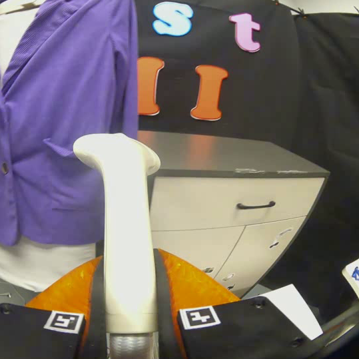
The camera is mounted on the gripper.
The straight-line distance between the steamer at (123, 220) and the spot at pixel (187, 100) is 98.7 cm.
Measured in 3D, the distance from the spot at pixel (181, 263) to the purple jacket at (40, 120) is 33.4 cm.
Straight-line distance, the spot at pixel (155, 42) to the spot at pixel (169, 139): 63.2 cm.
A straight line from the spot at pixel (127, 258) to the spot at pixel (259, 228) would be 55.9 cm long.
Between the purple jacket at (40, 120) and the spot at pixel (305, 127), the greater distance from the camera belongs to the spot at pixel (305, 127).
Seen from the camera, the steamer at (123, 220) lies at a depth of 12.5 cm.
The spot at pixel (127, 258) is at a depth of 10.8 cm.
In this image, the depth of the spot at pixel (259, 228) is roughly 58.9 cm.
